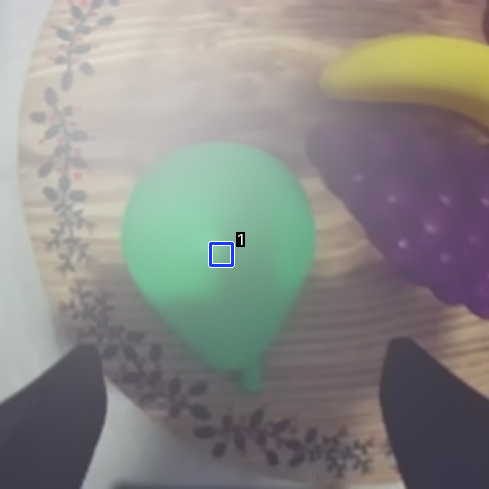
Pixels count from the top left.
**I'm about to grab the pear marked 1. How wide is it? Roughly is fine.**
approx. 0.06 m

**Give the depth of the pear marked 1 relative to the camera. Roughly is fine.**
approx. 0.14 m

